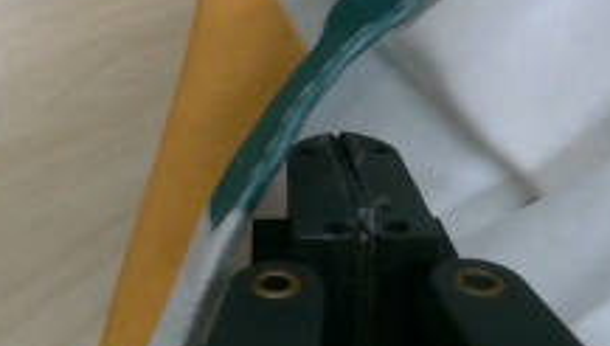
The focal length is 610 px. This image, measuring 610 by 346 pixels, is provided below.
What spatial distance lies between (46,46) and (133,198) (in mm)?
85

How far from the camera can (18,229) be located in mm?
209

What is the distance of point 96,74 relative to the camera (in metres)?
0.25

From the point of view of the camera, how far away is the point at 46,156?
0.742 ft

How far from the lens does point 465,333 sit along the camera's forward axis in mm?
63

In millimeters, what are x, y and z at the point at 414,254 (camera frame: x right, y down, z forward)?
(14, 10, 77)

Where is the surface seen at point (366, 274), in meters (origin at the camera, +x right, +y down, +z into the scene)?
(0.008, 0.013, 0.078)

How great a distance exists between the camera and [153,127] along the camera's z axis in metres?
0.24

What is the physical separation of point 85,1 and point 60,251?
12.4 cm

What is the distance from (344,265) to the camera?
0.255 ft

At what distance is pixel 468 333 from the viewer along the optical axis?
6.3 cm

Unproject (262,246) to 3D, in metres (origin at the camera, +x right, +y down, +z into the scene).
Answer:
(-0.006, 0.010, 0.087)

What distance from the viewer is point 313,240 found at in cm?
7.7

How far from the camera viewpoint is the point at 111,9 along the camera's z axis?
0.27 m
